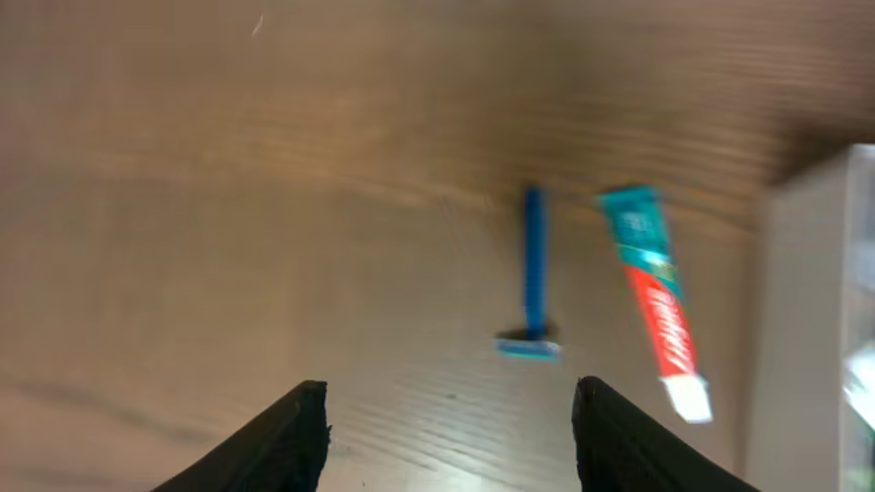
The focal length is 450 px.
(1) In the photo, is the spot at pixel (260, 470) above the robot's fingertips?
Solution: No.
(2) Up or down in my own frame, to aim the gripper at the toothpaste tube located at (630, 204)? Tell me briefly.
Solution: Move the gripper down.
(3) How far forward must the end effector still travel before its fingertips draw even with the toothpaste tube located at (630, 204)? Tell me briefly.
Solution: I'd say 20.7 cm.
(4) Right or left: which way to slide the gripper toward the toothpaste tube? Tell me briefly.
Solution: Right, no doubt.
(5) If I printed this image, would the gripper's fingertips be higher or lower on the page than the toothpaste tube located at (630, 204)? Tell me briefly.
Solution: In the image, the gripper's fingertips appear lower than the toothpaste tube located at (630, 204).
